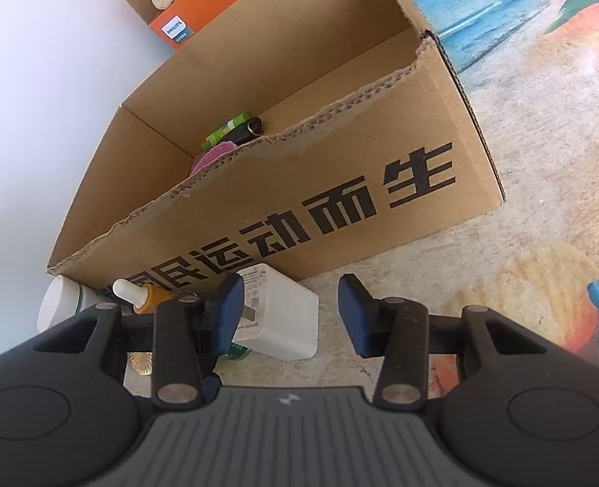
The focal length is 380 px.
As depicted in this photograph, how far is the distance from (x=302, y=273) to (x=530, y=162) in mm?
154

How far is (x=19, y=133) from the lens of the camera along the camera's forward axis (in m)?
0.798

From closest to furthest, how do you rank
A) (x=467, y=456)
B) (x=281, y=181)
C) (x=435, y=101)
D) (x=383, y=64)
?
1. (x=467, y=456)
2. (x=435, y=101)
3. (x=281, y=181)
4. (x=383, y=64)

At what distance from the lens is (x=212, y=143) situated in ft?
1.325

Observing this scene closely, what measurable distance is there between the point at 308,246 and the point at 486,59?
0.188 meters

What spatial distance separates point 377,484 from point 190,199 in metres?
0.152

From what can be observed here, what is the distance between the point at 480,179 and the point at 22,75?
1.202m

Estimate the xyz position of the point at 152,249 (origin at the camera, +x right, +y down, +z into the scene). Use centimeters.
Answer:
(-8.6, 0.5, 21.3)

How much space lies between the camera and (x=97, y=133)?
3.372 ft

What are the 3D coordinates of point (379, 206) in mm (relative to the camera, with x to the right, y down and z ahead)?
(38, -17, 178)

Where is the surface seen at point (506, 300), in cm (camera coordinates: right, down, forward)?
(9.9, 3.0, 16.3)

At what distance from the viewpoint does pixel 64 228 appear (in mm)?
283

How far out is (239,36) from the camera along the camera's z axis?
31.0cm

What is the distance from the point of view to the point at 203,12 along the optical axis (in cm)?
113.9

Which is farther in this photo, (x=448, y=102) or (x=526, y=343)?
(x=448, y=102)

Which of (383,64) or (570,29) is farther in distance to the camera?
(383,64)

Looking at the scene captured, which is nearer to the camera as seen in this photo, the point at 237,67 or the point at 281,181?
the point at 281,181

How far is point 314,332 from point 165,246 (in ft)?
0.329

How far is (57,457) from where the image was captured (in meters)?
0.040

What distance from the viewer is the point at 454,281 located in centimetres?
18.5

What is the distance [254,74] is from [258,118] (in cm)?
4.5

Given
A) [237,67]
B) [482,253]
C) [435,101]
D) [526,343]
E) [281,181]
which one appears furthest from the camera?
[237,67]

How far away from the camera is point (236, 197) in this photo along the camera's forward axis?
6.68 inches
